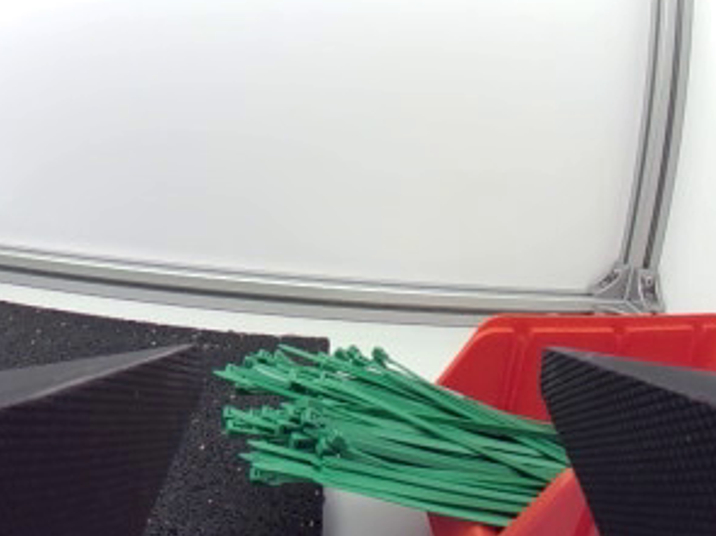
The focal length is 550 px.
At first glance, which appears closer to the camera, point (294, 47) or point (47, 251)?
point (294, 47)

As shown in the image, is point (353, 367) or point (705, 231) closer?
point (353, 367)

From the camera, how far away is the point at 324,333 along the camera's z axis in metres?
0.575

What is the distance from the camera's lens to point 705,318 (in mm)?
330

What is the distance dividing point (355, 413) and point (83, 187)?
19.90 inches

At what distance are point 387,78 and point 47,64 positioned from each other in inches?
16.29

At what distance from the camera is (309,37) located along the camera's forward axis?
563 millimetres

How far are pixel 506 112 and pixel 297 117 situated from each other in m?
0.235

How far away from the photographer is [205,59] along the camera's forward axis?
1.863 feet

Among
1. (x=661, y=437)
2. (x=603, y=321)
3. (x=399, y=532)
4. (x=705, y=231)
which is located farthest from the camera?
(x=705, y=231)

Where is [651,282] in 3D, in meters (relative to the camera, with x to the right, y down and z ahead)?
(0.353, 0.024, 0.600)

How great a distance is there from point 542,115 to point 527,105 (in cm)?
2.1

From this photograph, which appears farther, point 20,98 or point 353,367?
point 20,98

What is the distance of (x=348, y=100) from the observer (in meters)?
0.586

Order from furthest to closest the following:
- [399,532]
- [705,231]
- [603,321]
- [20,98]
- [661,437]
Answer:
1. [20,98]
2. [705,231]
3. [603,321]
4. [399,532]
5. [661,437]

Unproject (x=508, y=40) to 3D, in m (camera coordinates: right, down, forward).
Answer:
(0.169, -0.255, 0.566)

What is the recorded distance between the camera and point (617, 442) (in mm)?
75

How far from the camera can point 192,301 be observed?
60.3cm

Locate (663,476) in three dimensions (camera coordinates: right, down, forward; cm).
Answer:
(4.0, 2.9, 6.2)

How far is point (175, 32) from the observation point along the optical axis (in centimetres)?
55.7

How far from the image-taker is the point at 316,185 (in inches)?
24.20

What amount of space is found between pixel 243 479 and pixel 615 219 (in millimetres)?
530

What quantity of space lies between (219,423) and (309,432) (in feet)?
0.549
